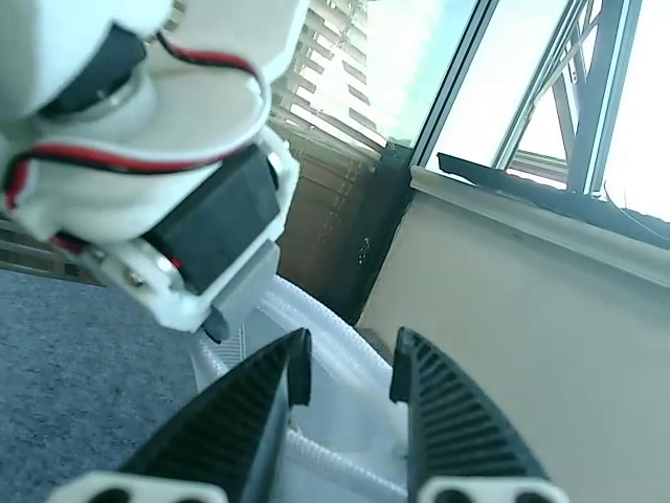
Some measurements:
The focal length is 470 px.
Give me the range from the camera to point (529, 57). (Unit: millimetres) A rough figure will do. Write numbers in words. Seven hundred seventy-six millimetres.
How much distance separates the camera from point (152, 330), in millimetres? A rough figure will do. Write numbers in words. Five hundred two millimetres.
Could you estimate how far point (48, 384) is from the camera, in millimetres? A rough figure will do. Write numbers in words. Three hundred fifty-six millimetres.
How far from the camera would you say point (183, 459) is, in millimetres? A rough figure will do. Write numbers in words. Eighty-one millimetres.
Distance of point (429, 213) from the lens, in millimetres? A rough figure will do. Write numbers in words. Six hundred eighty-eight millimetres.
Along the viewing direction, how far away is point (439, 180), in millimetres? A rough figure will do. Write numbers in words. Six hundred fifty-one millimetres.
